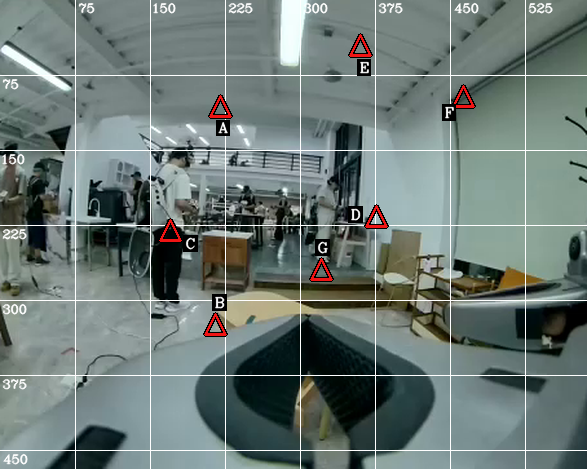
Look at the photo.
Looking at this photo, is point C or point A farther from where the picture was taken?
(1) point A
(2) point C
(1) point A
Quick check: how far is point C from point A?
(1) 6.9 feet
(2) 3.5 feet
(1) 6.9 feet
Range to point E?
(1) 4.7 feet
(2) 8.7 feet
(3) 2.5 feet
(1) 4.7 feet
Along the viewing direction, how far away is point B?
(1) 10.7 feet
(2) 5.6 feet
(2) 5.6 feet
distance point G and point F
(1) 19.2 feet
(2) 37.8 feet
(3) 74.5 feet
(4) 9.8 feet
(4) 9.8 feet
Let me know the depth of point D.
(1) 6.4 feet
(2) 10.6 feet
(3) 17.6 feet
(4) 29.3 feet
(2) 10.6 feet
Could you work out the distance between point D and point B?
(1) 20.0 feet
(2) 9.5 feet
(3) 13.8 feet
(2) 9.5 feet
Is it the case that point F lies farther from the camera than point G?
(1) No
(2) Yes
(1) No
